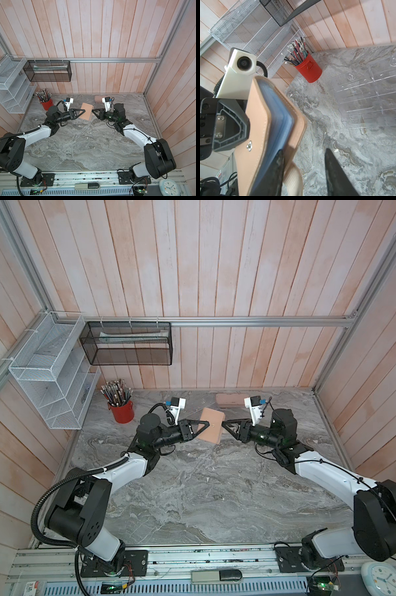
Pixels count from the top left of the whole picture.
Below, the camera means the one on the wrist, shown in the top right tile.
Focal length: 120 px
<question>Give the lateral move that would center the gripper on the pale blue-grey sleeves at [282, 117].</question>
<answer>left: 20 millimetres</answer>
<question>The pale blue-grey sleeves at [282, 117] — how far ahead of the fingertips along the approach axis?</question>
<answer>15 millimetres</answer>
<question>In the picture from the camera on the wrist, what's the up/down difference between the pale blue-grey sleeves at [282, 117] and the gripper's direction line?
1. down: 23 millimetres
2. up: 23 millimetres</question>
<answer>2</answer>
